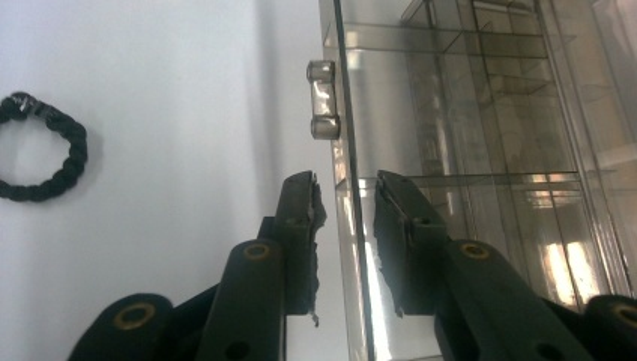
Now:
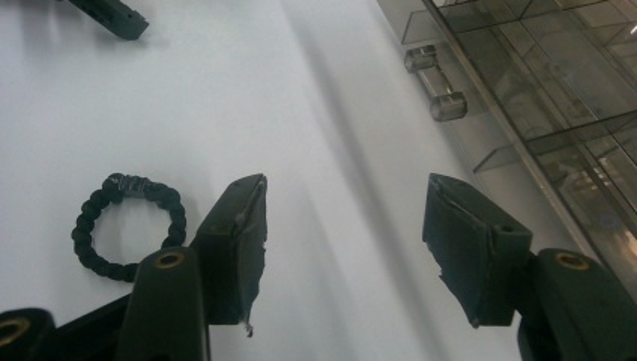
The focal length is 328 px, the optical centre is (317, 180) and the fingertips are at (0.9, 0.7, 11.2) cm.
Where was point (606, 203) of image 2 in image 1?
[461, 229]
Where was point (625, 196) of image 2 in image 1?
[472, 231]
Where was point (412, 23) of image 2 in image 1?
[330, 31]
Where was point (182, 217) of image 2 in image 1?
[82, 153]
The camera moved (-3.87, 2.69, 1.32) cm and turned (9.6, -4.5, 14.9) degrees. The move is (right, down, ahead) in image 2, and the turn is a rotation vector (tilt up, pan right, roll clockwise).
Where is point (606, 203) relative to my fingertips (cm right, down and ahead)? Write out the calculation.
Match in image 1: (461, 229)
Lens distortion: small
Without the rotation = (461, 229) rotated by (-9.6, 4.5, -14.9) degrees = (514, 244)
Parallax in x = 514 − 606 = -92 px
Pixels from centre = 514 − 317 = 197 px
Depth = (focal length × move right − pixels from centre × move ahead) ÷ parallax = (328 × (-3.87) − 197 × 1.32) ÷ (-92) = (-1269.36 − 260.04) ÷ (-92) = -1529.4 ÷ (-92) = 16.6 cm
Right of the camera ≈ 14.8 cm
Down from the camera ≈ 1.2 cm
Offset = (right, down, depth) − fingertips = (14.8, 1.2, 16.6) − (0.9, 0.7, 11.2) = (13.9, 0.5, 5.4) cm
Would the fingertips close on that exact spot? no
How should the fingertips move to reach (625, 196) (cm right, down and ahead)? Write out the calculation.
Match in image 1: (472, 231)
Lens distortion: small
Without the rotation = (472, 231) rotated by (-9.6, 4.5, -14.9) degrees = (526, 243)
Parallax in x = 526 − 625 = -99 px
Pixels from centre = 526 − 317 = 209 px
Depth = (focal length × move right − pixels from centre × move ahead) ÷ parallax = (328 × (-3.87) − 209 × 1.32) ÷ (-99) = (-1269.36 − 275.88) ÷ (-99) = -1545.24 ÷ (-99) = 15.6 cm
Right of the camera ≈ 14.8 cm
Down from the camera ≈ 0.8 cm
Offset = (right, down, depth) − fingertips = (14.8, 0.8, 15.6) − (0.9, 0.7, 11.2) = (13.9, 0.1, 4.4) cm
Would the fingertips close on that exact spot? no
